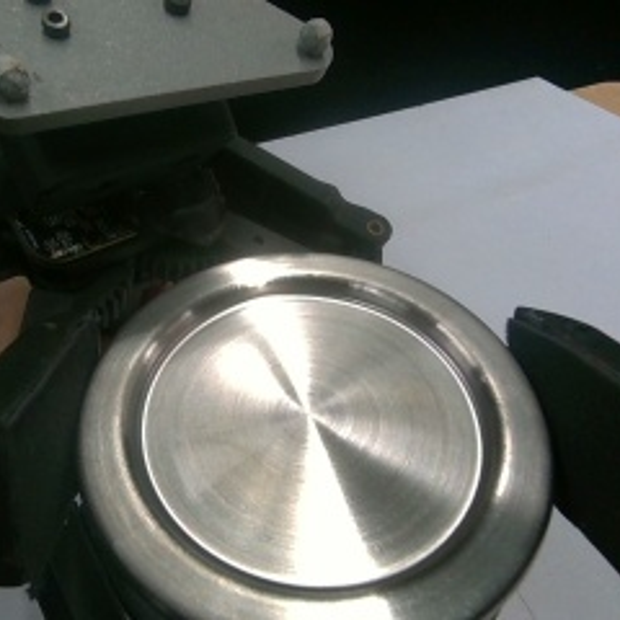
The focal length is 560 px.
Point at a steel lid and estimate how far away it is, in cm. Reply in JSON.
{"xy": [316, 458], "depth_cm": 7.6}
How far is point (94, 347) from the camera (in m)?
0.09
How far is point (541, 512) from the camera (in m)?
0.07
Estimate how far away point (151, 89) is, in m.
0.09
